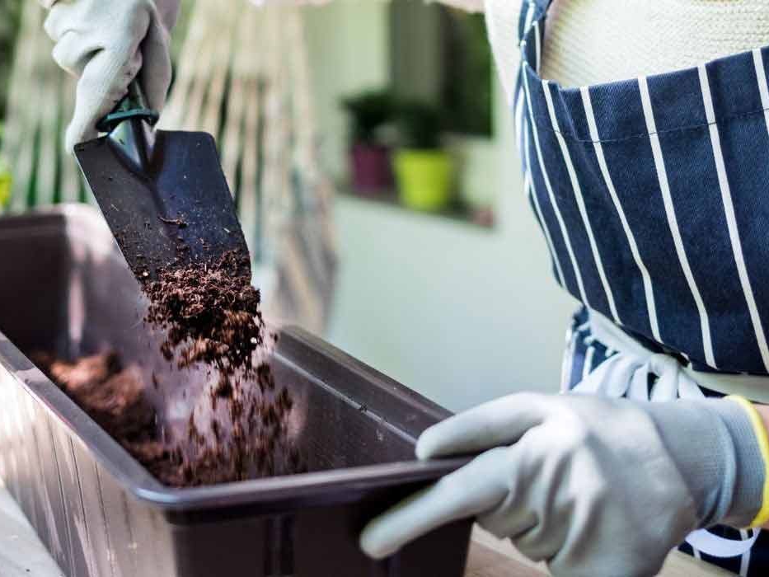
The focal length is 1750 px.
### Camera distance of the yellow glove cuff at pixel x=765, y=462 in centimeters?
109 cm

